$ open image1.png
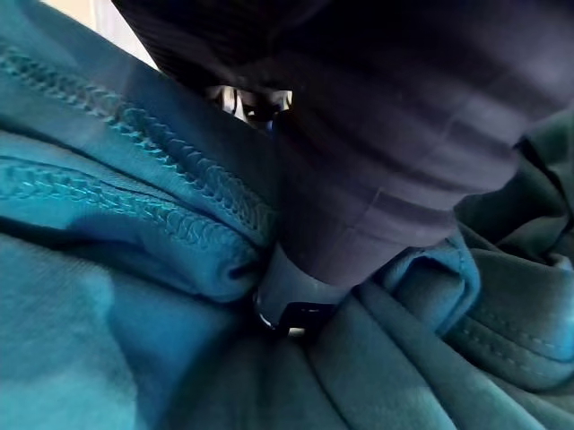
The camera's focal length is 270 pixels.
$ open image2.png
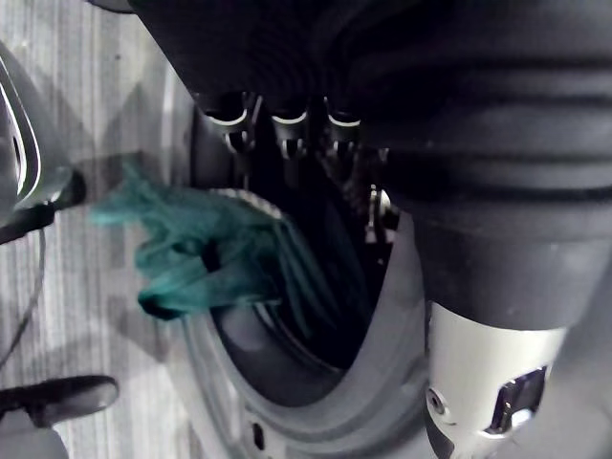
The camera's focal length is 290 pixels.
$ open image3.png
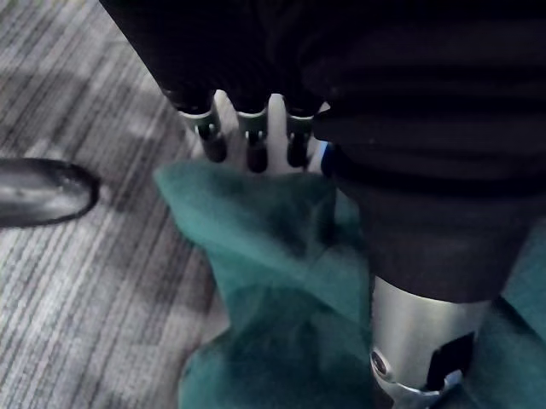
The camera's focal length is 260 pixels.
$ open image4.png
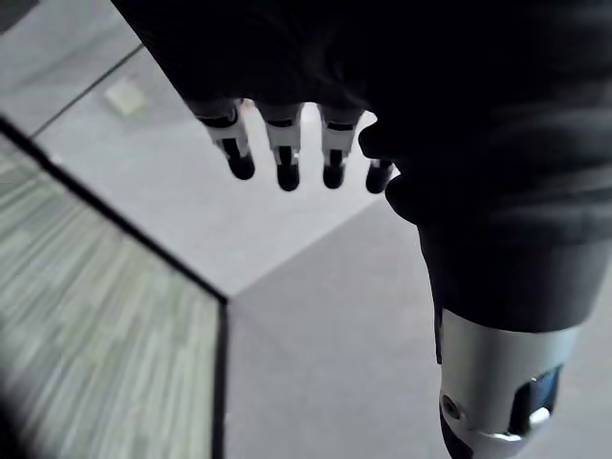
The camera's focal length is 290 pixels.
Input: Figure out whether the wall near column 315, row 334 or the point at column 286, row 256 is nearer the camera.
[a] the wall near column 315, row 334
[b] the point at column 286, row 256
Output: [a] the wall near column 315, row 334
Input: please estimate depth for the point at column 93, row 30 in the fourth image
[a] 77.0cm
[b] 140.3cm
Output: [a] 77.0cm
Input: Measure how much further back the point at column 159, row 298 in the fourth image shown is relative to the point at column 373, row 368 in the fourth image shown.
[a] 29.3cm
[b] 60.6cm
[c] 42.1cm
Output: [a] 29.3cm
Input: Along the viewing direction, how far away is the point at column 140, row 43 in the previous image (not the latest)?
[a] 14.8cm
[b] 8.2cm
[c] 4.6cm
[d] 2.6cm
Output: [b] 8.2cm
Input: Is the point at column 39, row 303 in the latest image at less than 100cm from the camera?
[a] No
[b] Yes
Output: [b] Yes
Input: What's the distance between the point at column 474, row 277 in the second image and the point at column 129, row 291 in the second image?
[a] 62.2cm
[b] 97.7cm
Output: [a] 62.2cm
